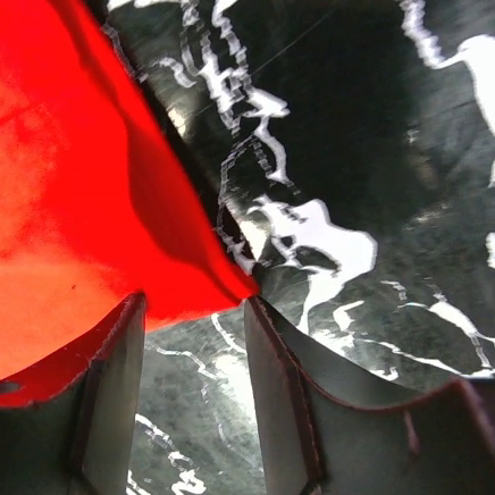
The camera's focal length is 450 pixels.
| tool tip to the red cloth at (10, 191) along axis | 21 millimetres. |
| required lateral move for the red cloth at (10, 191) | Left. |
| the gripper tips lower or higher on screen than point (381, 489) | Higher. |
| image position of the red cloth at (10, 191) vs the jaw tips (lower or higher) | Higher. |
